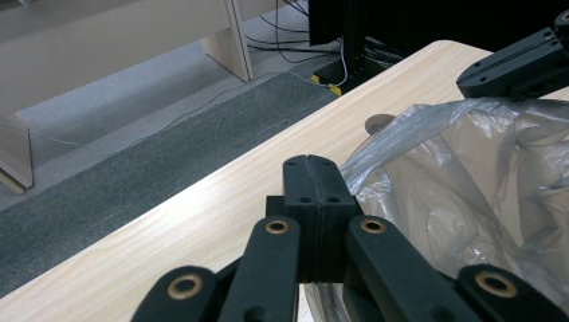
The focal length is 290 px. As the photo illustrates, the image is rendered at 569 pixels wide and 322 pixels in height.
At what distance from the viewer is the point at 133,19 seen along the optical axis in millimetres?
1202

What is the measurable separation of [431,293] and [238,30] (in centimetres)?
163.6

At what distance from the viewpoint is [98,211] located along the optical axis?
3.827 feet

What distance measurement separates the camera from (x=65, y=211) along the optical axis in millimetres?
1183

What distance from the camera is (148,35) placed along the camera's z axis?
1274 millimetres

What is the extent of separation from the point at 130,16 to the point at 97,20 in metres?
0.126

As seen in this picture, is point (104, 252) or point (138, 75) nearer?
point (104, 252)

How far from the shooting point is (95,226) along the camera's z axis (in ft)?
3.672

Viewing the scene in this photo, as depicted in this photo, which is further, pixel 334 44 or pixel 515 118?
pixel 334 44

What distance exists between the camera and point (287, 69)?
1.756 metres

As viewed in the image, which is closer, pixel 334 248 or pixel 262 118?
pixel 334 248

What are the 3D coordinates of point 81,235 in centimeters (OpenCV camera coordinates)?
(-76.8, 28.1, 109.3)

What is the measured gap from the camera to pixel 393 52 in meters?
1.425

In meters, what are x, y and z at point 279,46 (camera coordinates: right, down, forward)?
(-0.029, -0.754, 1.905)

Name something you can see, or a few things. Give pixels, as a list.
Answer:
- bag (471, 188)

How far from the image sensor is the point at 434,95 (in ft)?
1.323

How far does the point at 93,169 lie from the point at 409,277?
5.161ft

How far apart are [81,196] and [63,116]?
2.452ft
